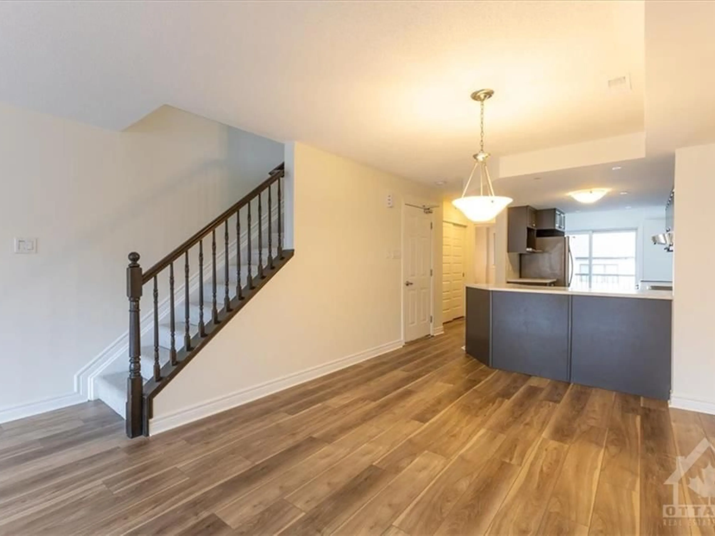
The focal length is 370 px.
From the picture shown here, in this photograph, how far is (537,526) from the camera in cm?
165

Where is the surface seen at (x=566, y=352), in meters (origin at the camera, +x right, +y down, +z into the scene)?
(2.11, 0.86, 3.71)

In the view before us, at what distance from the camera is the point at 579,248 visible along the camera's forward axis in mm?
8020

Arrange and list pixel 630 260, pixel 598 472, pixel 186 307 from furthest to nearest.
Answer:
1. pixel 630 260
2. pixel 186 307
3. pixel 598 472

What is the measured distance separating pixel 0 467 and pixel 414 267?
4529 millimetres

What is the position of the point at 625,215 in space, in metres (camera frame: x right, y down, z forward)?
(5.40, -1.06, 7.41)

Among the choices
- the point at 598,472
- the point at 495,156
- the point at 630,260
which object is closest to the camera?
the point at 598,472

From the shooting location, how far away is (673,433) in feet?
8.44

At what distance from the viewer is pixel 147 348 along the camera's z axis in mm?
3276

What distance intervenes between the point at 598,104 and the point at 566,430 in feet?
7.72

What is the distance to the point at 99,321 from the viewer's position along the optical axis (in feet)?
10.6

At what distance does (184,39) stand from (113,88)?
2.96 ft

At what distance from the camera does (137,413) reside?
2476 millimetres

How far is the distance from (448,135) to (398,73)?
123cm

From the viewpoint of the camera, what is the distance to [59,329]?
2980mm

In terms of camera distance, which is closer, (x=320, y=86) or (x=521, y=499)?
(x=521, y=499)

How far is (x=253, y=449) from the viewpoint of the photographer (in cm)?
234

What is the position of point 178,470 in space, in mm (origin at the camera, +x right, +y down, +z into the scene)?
(-1025, 1158, 2086)

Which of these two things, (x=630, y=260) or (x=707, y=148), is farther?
(x=630, y=260)

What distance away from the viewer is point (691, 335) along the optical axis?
3.04 meters

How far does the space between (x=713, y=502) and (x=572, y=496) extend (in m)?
0.67

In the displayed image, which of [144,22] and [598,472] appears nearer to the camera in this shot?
[144,22]

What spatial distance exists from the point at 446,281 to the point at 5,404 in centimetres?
600
